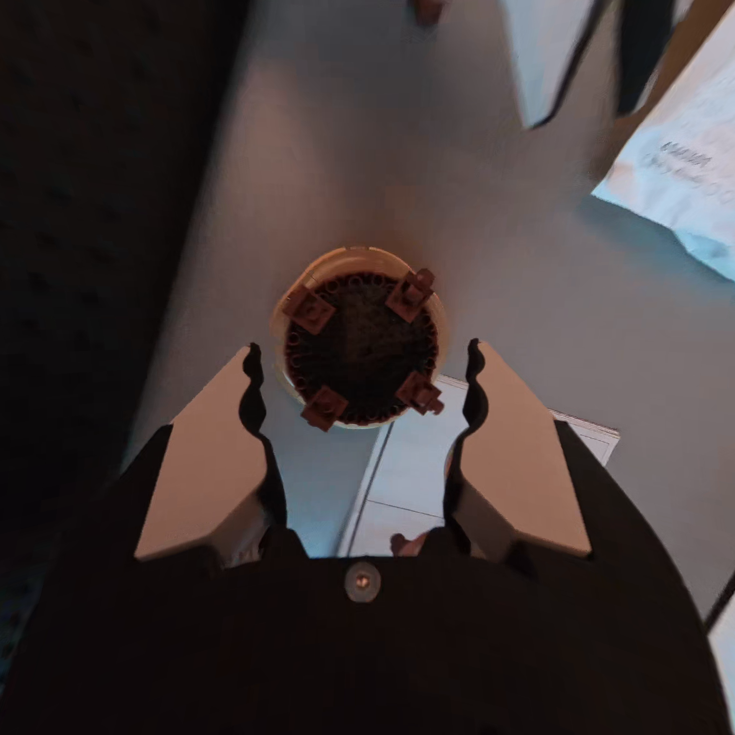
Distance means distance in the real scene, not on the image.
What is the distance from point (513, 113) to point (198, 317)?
223mm

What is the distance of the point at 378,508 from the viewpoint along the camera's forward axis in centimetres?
21.8

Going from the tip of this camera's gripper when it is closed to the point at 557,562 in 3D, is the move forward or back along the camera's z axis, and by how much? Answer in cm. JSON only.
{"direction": "back", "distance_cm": 9.7}

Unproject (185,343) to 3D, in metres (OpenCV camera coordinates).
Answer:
(-0.109, -0.014, 0.184)

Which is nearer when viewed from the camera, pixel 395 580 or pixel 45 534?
pixel 395 580

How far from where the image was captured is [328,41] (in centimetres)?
16.6

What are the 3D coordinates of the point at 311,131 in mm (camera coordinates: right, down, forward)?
(-31, -132, 172)

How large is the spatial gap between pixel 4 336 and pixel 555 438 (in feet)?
0.80

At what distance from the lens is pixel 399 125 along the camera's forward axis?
0.18 meters

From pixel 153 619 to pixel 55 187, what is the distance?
194mm

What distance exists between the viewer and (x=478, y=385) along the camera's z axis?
0.333 ft

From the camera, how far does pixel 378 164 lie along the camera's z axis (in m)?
0.18

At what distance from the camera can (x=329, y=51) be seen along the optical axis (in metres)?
0.17

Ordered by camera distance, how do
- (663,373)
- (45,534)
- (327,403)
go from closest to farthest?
1. (327,403)
2. (45,534)
3. (663,373)

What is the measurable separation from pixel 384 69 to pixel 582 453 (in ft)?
0.70

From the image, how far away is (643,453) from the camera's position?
23.9cm

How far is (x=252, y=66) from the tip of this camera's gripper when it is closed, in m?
0.16

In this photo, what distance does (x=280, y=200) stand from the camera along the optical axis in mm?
176

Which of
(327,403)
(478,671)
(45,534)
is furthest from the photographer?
(45,534)

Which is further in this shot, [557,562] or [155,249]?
[155,249]

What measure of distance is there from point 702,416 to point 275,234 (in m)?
0.34

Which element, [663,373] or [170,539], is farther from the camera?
[663,373]

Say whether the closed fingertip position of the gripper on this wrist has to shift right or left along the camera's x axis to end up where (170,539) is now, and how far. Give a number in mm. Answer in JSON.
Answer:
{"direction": "left", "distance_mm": 37}

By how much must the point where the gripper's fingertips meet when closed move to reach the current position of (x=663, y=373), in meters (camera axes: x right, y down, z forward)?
(0.221, 0.017, 0.075)

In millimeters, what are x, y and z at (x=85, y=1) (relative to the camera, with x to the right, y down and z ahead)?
(-123, -159, 134)

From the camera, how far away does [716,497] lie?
25.6 centimetres

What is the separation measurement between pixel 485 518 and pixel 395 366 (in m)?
0.10
